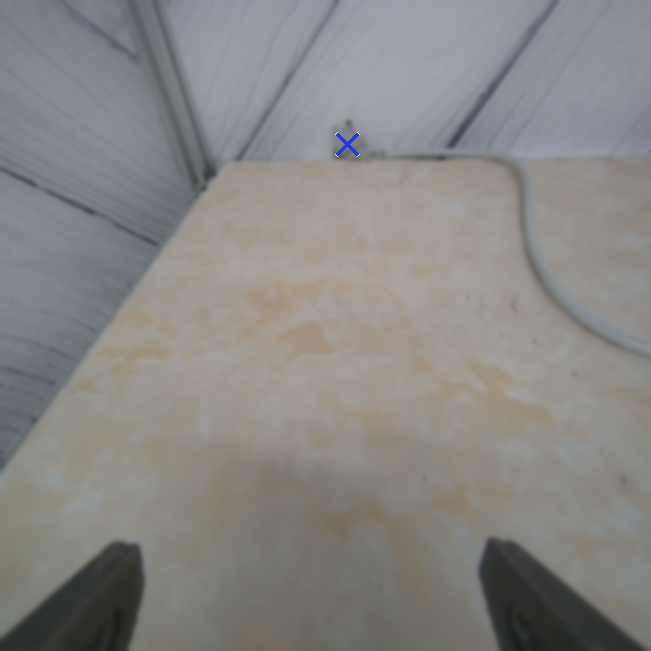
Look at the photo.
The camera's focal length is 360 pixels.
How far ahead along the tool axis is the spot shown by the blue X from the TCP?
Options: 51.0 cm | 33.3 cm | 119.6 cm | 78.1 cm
33.3 cm
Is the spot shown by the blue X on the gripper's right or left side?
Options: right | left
right
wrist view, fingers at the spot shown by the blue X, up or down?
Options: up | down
up
